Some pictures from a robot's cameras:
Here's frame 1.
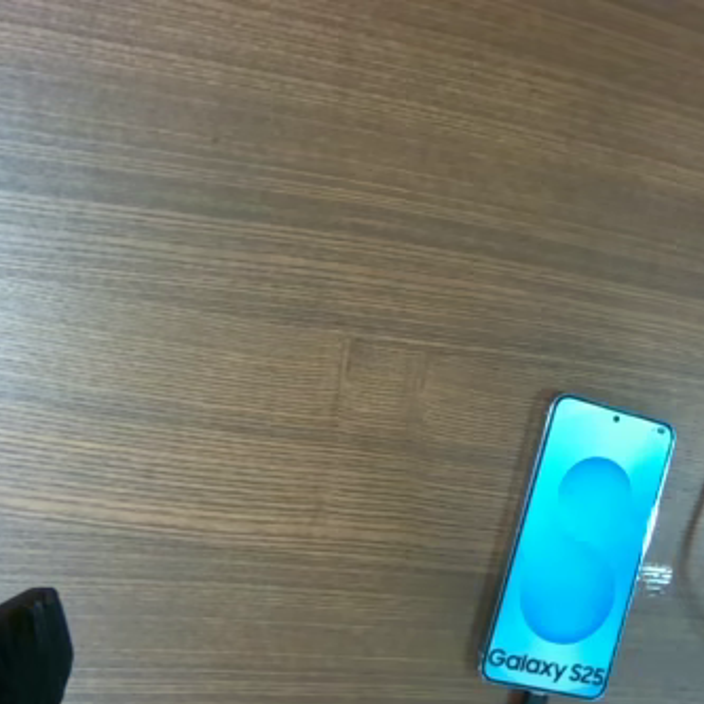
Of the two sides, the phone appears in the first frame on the right.
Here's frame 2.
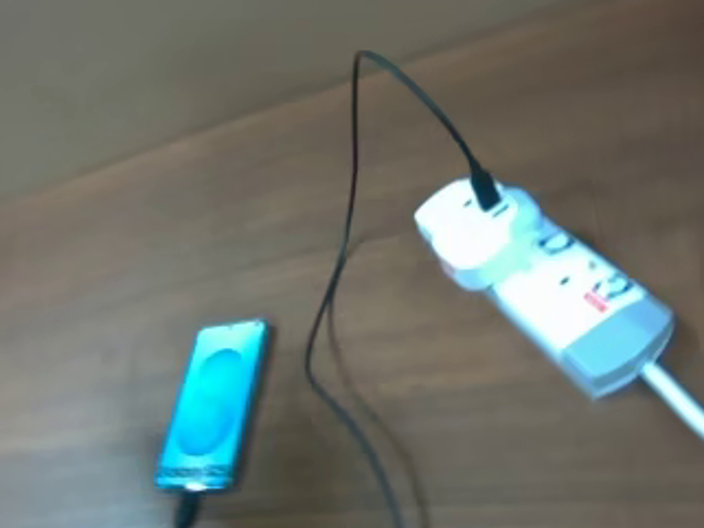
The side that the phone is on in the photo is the left.
